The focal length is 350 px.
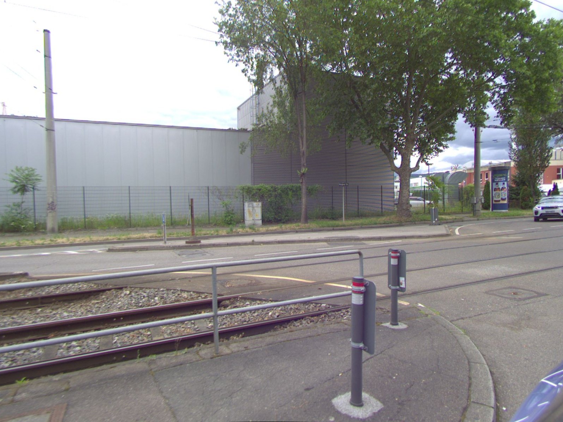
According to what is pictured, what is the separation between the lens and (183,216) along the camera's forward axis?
85.6 feet

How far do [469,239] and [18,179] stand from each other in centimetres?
2258

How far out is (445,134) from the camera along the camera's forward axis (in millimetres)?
30653

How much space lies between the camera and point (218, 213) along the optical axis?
89.2 ft

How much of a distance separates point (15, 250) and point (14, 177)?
6833 millimetres

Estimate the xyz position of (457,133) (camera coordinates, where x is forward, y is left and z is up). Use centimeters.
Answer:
(2877, -1429, 608)

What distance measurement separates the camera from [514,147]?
3352cm

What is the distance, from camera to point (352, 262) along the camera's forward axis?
8747 millimetres

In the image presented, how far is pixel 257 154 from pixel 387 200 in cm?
1387

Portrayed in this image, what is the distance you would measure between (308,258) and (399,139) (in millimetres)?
21221

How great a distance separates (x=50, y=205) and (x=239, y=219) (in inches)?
448

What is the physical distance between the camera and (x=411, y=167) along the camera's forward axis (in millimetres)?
25961

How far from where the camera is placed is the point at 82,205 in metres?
23.3

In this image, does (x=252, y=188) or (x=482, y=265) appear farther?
(x=252, y=188)

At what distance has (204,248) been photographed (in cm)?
1272

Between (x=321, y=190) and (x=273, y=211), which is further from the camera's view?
(x=321, y=190)

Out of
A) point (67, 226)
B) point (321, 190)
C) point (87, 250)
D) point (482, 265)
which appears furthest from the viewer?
point (321, 190)

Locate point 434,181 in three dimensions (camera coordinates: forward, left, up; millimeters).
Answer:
(32679, -14092, 2620)

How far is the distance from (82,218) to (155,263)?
17.4 m

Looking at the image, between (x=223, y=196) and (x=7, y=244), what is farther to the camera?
(x=223, y=196)

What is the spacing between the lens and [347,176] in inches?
1252

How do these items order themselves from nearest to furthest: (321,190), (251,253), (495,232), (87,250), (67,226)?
(251,253), (87,250), (495,232), (67,226), (321,190)

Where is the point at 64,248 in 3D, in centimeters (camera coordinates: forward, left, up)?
(1430, 903, -152)
